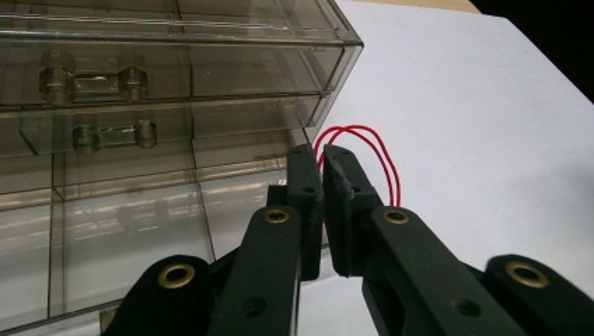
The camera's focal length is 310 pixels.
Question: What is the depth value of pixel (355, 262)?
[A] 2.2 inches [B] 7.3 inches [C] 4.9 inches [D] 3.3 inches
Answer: D

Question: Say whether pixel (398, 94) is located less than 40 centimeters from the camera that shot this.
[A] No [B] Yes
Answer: B

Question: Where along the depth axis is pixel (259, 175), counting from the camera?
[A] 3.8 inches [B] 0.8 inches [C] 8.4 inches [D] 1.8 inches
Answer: C

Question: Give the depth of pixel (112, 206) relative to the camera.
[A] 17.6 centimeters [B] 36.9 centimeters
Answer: A

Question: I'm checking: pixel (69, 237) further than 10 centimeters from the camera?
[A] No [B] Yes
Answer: B

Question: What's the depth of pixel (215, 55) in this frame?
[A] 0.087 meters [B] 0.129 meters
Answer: B

